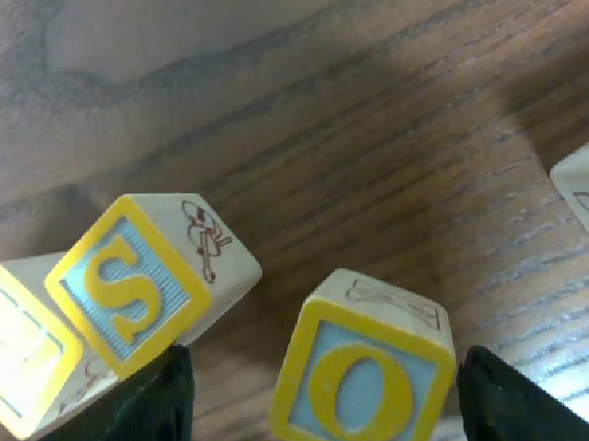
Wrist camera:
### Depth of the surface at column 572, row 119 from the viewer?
9.4 cm

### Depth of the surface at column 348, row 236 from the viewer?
11.0 cm

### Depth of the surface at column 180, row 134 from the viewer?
12.2 cm

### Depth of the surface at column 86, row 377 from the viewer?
10.7 cm

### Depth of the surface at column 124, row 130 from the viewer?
12.7 cm

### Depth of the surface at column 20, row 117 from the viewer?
13.7 cm

